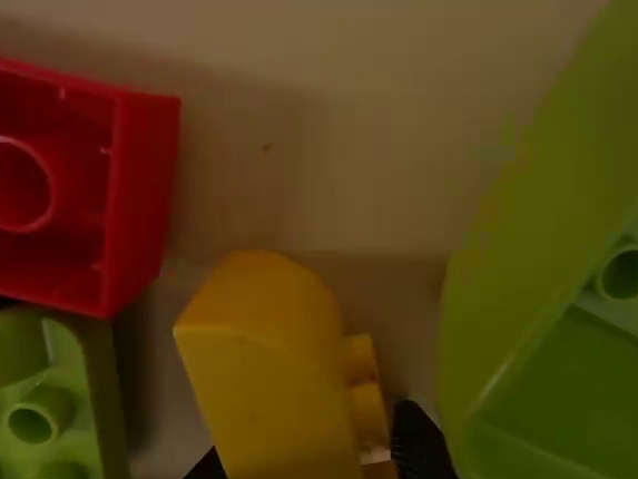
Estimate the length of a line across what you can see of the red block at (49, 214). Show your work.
Actual size ~ 3.2 cm
Edges: (30, 301), (79, 79)
Apparent size = sqrt((79 - 30)**2 + (301 - 79)**2) = 227 px
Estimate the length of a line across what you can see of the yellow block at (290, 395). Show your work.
Actual size ~ 2.2 cm
Edges: (202, 410), (346, 386)
Apparent size = sqrt((346 - 202)**2 + (410 - 386)**2) = 146 px
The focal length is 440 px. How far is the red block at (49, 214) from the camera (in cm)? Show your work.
Depth = focal length * actual size / apparent size = 440 * 3.2 / 227 = 6.2 cm
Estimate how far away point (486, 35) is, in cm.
7.1
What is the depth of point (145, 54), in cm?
7.3
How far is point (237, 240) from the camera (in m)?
0.083
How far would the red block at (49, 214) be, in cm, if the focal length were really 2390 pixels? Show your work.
Depth = focal length * actual size / apparent size = 2390 * 3.2 / 227 = 33.7 cm
